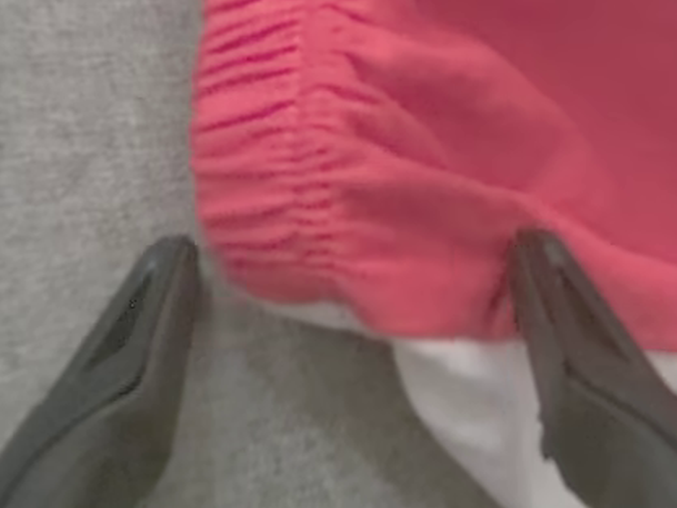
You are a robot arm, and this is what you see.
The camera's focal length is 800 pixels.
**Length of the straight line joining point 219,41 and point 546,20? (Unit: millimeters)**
45 mm

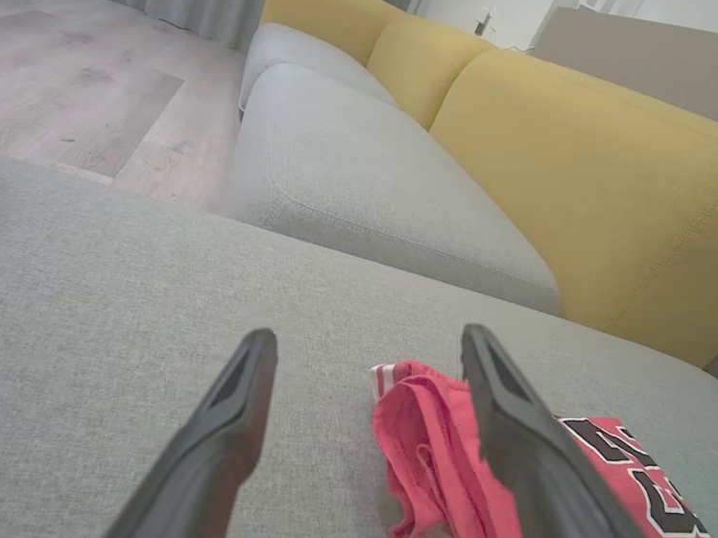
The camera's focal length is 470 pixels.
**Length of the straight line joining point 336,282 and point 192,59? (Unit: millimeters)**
2647 mm

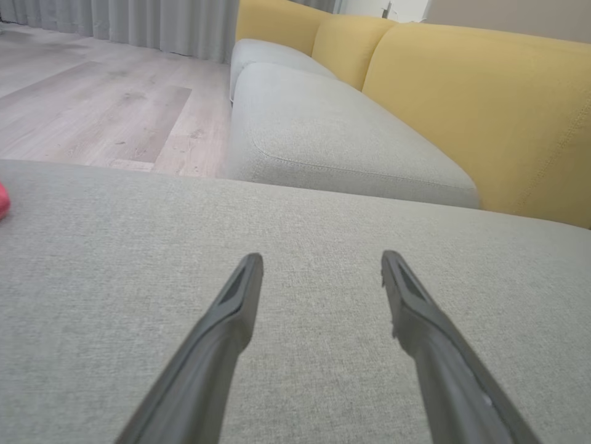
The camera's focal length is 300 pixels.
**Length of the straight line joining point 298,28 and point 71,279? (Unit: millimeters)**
2759 mm

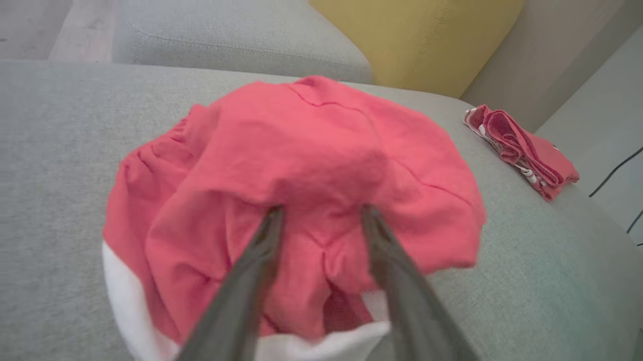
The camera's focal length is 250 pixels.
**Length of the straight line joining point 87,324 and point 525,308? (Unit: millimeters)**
277 mm

